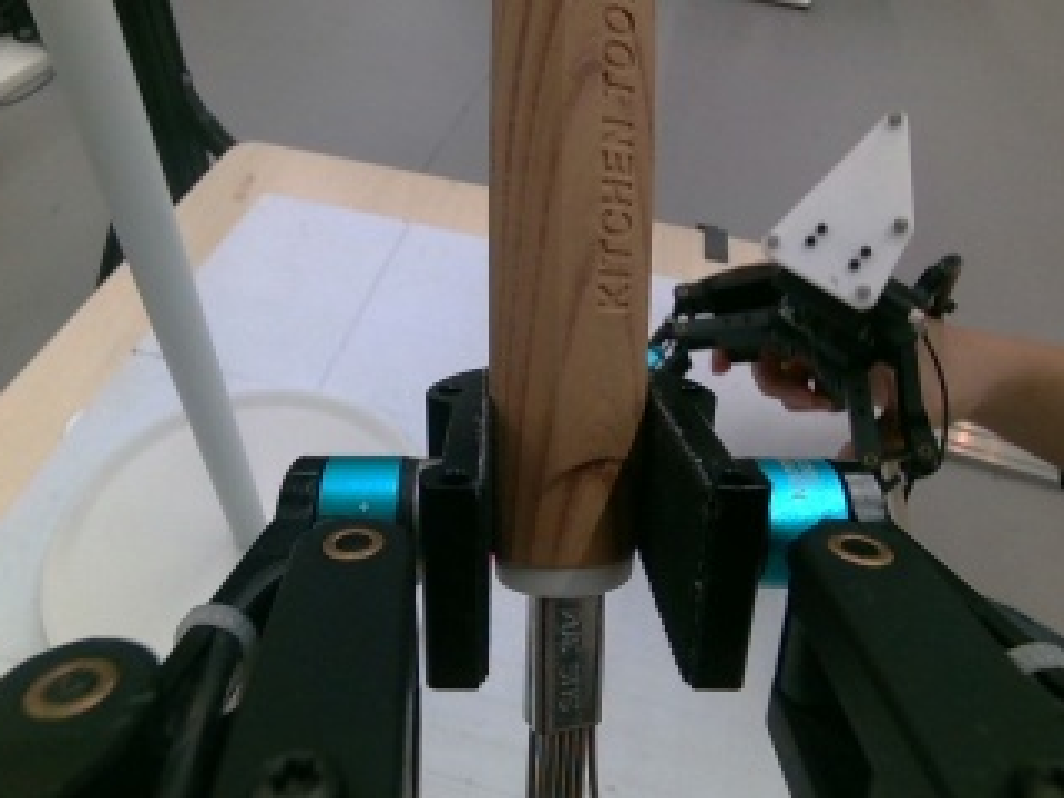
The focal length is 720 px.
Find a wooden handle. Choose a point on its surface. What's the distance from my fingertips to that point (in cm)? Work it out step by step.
Where the fingertips would meet: at (557, 447), depth ≈ 11.4 cm
Wooden handle: at (570, 81), depth ≈ 8.6 cm
Forward = object depth - fingertip depth = 8.6 - 11.4 = -2.8 cm
Right of the fingertips ≈ -0.1 cm
Down from the fingertips ≈ -4.6 cm
Straight-line distance = √(forward² + right² + down²) = √((-2.8)² + (-0.1)² + (-4.6)²) = 5.4 cm
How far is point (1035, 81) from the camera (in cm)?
233.3
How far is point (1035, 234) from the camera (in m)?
1.762
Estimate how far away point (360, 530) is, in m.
0.074
